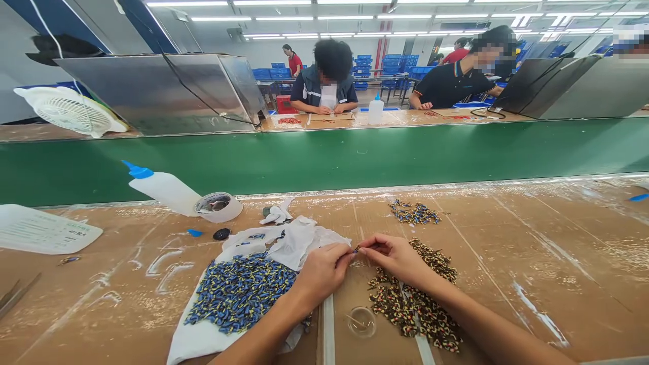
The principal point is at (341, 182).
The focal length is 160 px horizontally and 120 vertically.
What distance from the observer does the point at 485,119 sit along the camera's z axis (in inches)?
39.84

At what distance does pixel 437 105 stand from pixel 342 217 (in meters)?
1.63

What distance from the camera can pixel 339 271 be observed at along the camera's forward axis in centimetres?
26.1

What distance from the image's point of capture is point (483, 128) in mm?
973

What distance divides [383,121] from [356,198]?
0.80 metres

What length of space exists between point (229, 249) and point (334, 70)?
1.32 m

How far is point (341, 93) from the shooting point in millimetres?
1165

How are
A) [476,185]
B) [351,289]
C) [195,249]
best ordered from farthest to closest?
[476,185], [195,249], [351,289]

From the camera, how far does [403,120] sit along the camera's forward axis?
3.354 ft

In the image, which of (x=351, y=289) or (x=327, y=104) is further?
(x=327, y=104)

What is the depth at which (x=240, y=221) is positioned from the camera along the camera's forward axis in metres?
0.40

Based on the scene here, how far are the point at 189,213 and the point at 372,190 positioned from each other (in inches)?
18.59

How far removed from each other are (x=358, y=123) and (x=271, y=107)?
137.03 inches

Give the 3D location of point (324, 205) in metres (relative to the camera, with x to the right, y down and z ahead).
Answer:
(-0.045, 0.083, 0.435)

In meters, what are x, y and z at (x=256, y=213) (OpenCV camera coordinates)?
(-0.223, 0.111, 0.422)

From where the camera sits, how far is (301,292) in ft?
0.74

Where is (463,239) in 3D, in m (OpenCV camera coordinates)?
(0.268, 0.168, 0.353)

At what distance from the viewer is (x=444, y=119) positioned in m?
1.04

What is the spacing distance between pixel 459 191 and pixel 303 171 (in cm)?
96.6

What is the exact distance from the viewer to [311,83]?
1.09 metres

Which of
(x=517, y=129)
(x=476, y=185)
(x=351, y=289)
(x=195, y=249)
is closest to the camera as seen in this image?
(x=351, y=289)

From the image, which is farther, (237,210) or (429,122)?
(429,122)
